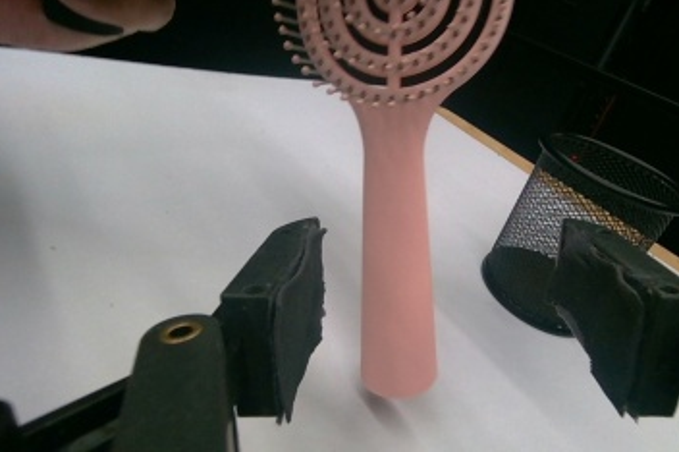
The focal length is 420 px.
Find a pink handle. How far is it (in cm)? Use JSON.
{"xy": [398, 364], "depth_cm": 15.3}
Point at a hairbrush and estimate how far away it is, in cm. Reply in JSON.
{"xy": [392, 43], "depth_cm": 12.7}
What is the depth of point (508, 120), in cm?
163.0
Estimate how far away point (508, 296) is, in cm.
26.1
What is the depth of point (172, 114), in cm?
33.1
